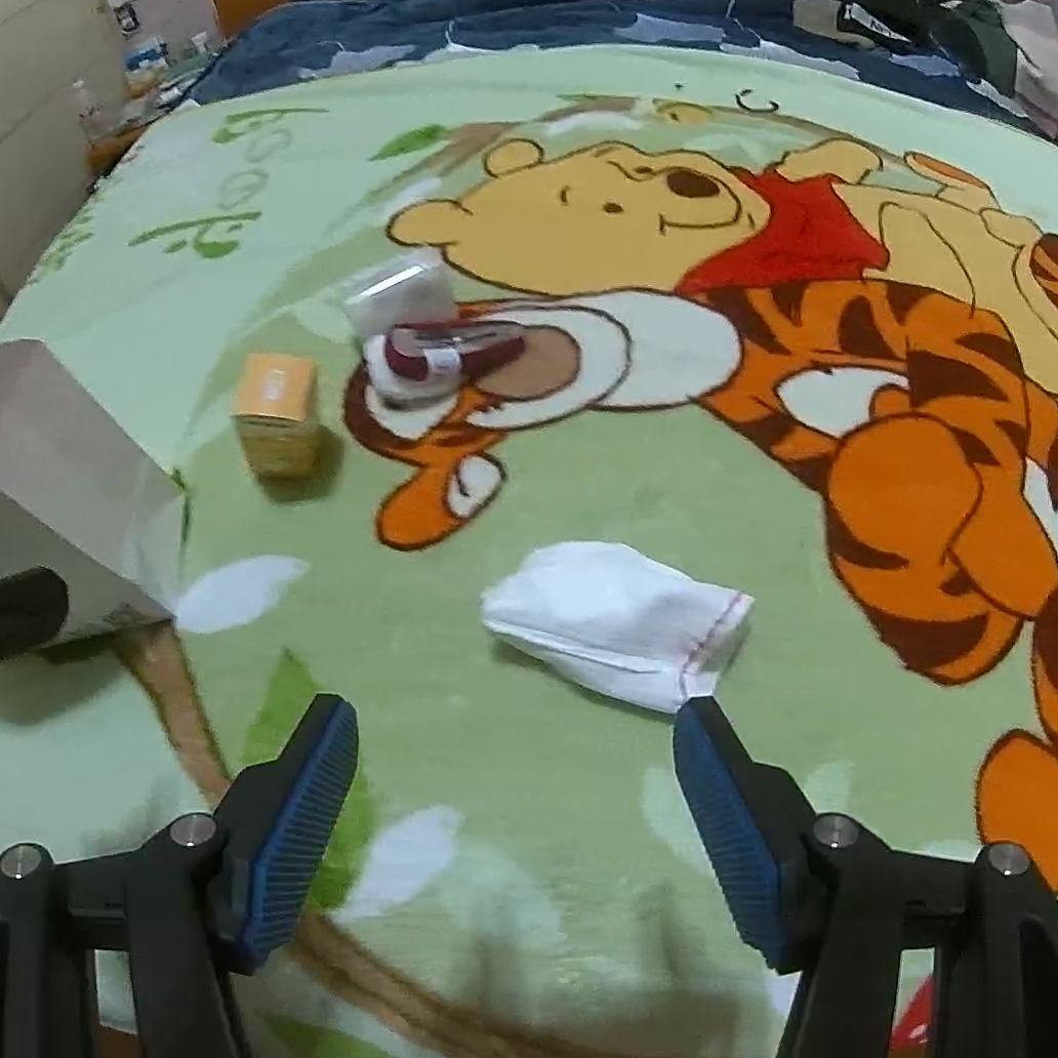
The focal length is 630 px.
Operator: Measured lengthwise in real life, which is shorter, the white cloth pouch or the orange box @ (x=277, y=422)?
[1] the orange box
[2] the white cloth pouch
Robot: [1]
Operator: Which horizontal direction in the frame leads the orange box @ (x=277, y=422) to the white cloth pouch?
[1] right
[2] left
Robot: [1]
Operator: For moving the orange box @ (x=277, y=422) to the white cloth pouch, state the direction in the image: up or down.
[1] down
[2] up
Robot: [1]
